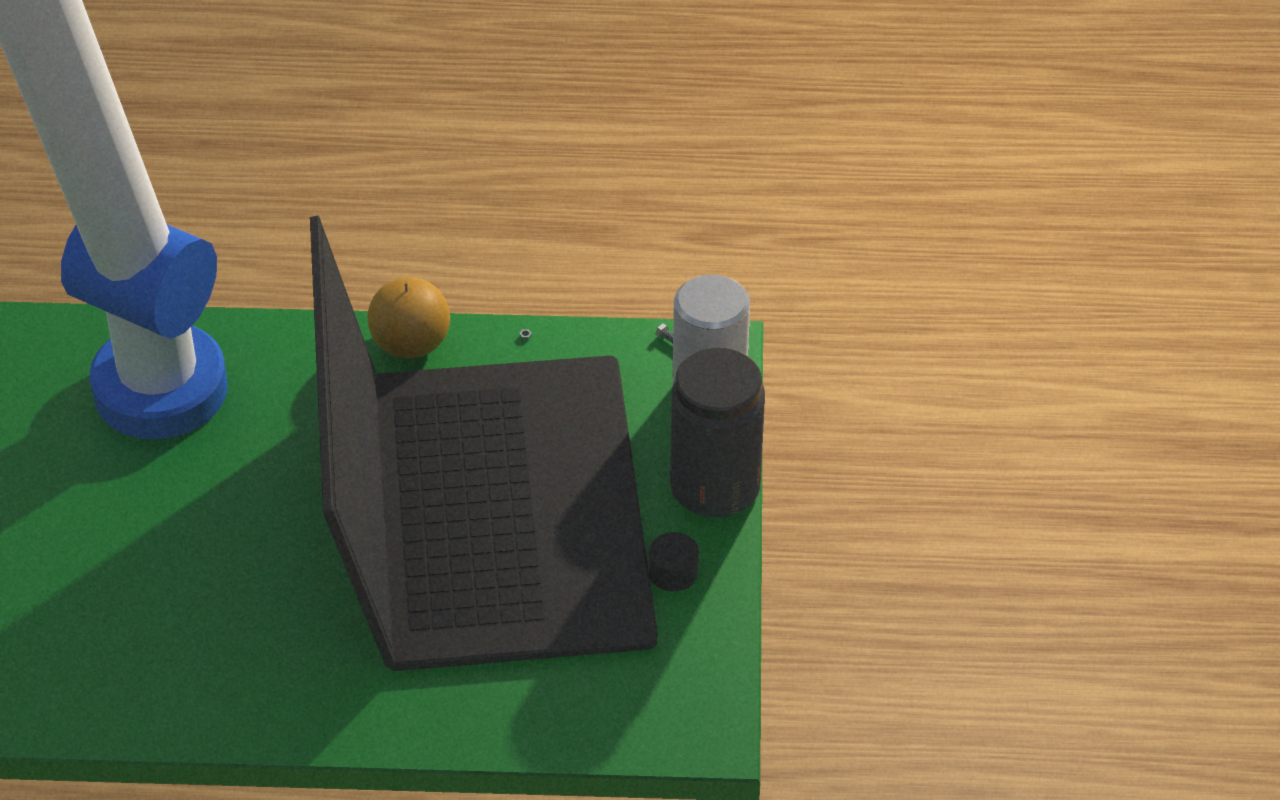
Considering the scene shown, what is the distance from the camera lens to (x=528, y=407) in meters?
2.536

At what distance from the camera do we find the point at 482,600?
2.387 m

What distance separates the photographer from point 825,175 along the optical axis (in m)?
3.876

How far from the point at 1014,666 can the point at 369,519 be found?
1176mm

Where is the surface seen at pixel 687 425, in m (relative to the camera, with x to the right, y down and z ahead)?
(0.040, 0.021, 2.387)

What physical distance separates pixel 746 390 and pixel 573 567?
21.0 cm

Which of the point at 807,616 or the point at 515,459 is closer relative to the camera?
the point at 515,459

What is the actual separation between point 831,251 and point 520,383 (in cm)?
128.5

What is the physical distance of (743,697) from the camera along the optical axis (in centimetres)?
233.6

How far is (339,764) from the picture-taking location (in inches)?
90.15

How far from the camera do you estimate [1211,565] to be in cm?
341.6

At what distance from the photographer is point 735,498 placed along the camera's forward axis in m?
2.446

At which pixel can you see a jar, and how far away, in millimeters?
(717, 432), 2379 millimeters

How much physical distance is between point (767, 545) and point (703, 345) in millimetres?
994

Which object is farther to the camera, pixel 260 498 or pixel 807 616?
pixel 807 616

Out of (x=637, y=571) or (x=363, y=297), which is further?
(x=363, y=297)

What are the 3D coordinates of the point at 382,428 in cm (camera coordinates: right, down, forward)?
(-22.6, 2.5, 251.9)

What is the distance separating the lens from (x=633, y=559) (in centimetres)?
241.9

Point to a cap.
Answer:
(673, 561)
